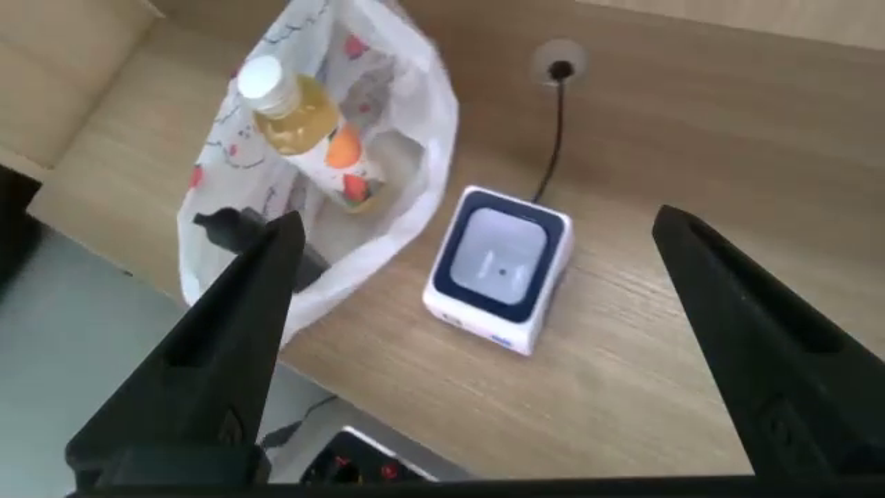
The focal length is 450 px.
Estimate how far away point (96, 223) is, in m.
0.55
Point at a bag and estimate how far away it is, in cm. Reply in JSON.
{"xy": [349, 42], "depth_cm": 46.9}
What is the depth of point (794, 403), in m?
0.07
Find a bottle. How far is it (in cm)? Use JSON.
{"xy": [302, 125], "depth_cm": 33.8}
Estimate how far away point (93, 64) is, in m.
0.62
